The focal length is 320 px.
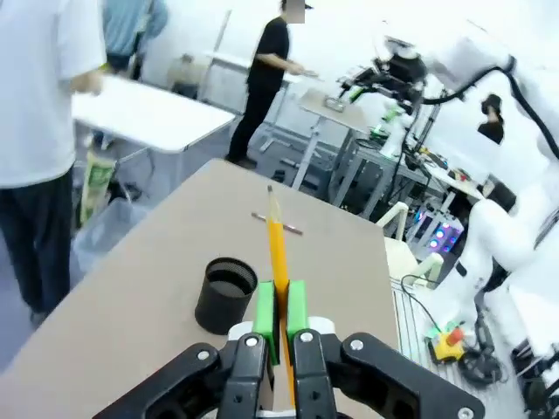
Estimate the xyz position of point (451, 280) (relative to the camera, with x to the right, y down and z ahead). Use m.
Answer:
(0.504, 0.189, 0.839)

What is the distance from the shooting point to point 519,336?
1.797m

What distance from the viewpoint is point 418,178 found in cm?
242.7

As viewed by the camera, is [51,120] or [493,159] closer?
[51,120]

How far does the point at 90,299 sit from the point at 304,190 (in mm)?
2762

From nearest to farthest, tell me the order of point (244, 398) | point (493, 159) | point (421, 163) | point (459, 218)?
point (244, 398)
point (493, 159)
point (421, 163)
point (459, 218)

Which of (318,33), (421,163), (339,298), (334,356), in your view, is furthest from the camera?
(318,33)

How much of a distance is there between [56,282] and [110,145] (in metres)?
2.083

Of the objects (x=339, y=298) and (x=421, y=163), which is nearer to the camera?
(x=339, y=298)

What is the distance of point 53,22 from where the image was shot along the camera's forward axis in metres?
0.509

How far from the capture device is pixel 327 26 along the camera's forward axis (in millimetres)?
3624

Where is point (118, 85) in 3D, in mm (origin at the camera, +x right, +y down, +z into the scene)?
(-813, -652, 1336)

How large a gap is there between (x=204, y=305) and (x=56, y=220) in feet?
2.519

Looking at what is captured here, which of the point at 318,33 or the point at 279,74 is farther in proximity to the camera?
the point at 318,33

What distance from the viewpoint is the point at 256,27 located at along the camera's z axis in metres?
3.763

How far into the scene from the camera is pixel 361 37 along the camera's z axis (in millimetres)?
3616

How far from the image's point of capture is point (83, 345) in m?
0.376

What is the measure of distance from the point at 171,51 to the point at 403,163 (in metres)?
3.711

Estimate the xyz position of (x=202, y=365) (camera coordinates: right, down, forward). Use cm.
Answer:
(-2.7, 4.9, 9.5)

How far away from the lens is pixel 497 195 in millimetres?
2959

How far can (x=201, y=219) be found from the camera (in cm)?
72.5

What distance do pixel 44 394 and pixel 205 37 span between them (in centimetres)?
465.1

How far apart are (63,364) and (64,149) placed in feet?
2.216
